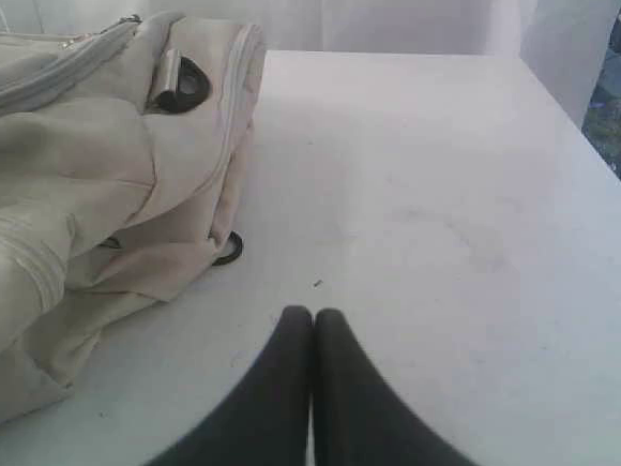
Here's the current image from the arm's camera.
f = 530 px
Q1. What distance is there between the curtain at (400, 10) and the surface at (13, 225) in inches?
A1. approximately 24.3 inches

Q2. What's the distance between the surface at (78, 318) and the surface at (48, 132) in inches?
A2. approximately 4.7 inches

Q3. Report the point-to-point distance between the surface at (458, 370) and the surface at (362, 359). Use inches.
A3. approximately 9.1 inches

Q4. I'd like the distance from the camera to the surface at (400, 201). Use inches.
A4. approximately 17.1 inches

